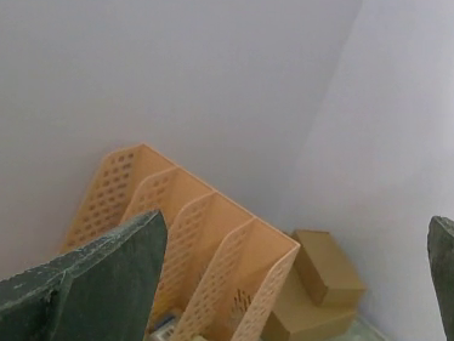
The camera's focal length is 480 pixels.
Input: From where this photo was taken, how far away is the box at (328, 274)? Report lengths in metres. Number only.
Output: 0.936
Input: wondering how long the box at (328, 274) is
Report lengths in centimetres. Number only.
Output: 17.9
